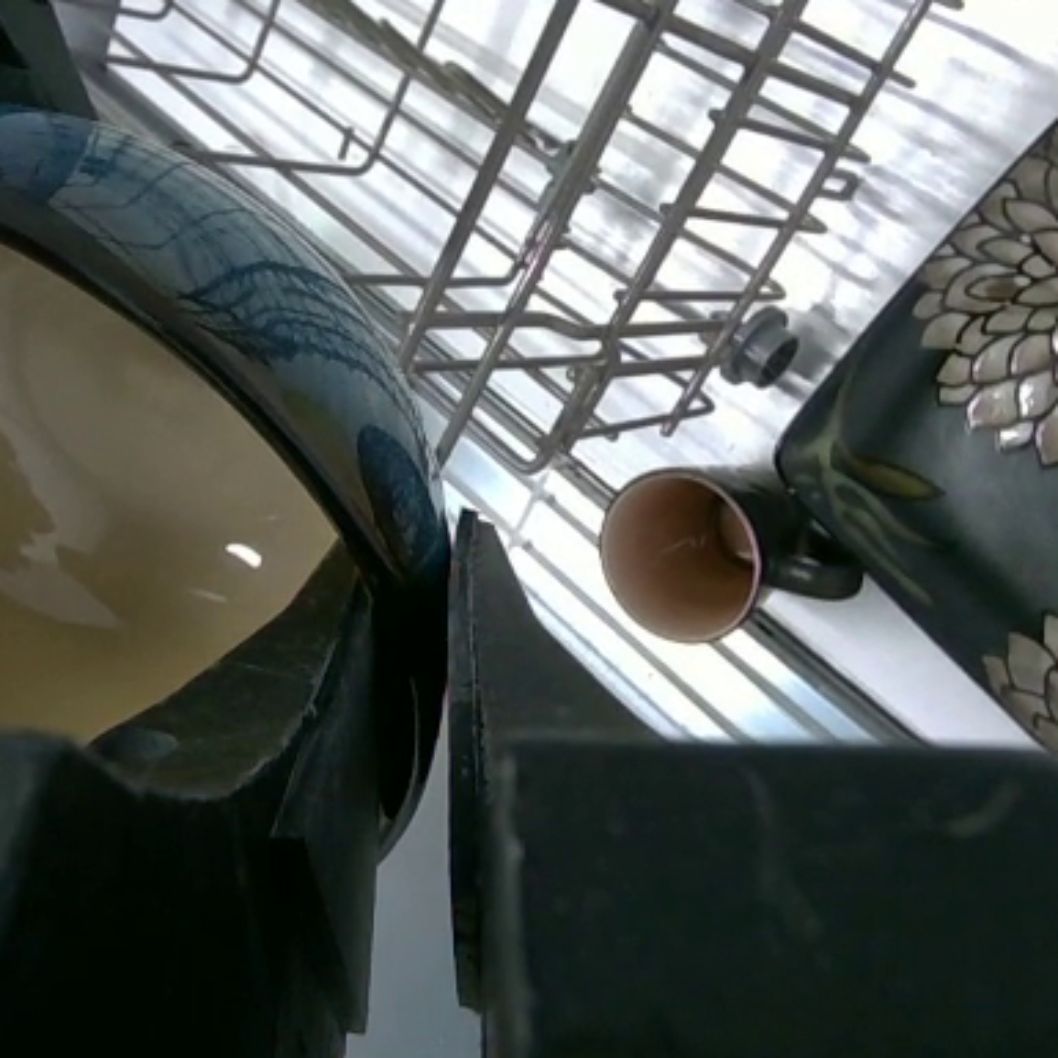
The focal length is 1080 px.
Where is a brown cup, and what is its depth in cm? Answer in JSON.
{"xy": [693, 539], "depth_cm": 44.4}
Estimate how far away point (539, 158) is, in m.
0.497
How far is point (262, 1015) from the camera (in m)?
0.061
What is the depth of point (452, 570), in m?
0.123
